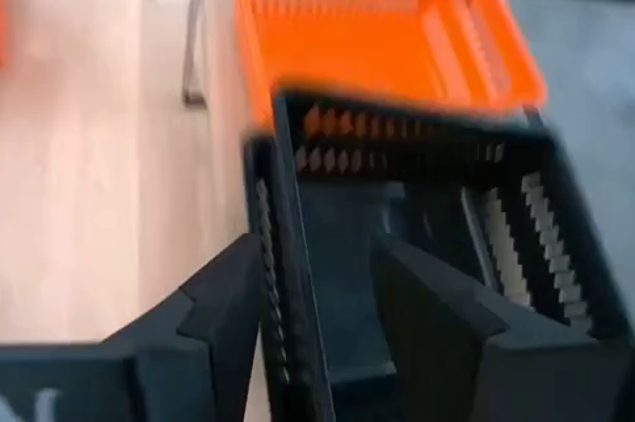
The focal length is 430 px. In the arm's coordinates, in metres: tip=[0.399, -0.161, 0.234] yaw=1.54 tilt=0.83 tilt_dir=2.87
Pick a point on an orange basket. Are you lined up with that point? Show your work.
Orange basket: at (381, 22)
Where the gripper would land, going straight down: (219, 338)
Error right in the image ≈ 0.138 m
Error up in the image ≈ 0.300 m
Image right, in the arm's axes = (cos(yaw), sin(yaw)) = (cos(1.54), sin(1.54)) = (0.031, 1.000)
Image up, in the arm's axes = (-sin(yaw), cos(yaw)) = (-1.000, 0.031)
Move = error right × image right + error up × image up = 0.138 × (0.031, 1.000) + 0.300 × (-1.000, 0.031) = (-0.296, 0.147) m
Target = tip + move = (0.399, -0.161) + (-0.296, 0.147) = (0.103, -0.014) m
Distance to move = √((-0.296)² + 0.147²) = 0.330 m
Lined up (within 0.02 m)? 0.330 ≥ 0.02, so no
